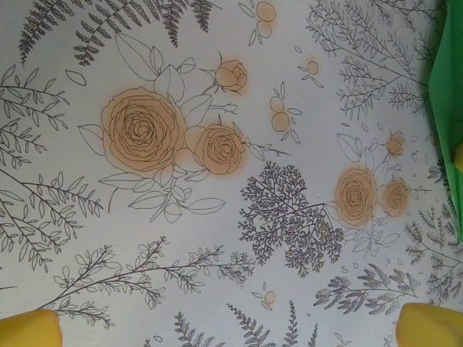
In 3D, how far are the fingertips from the green paper at x=462, y=82?
a: 47.8 cm
b: 28.7 cm
c: 17.2 cm
=> b
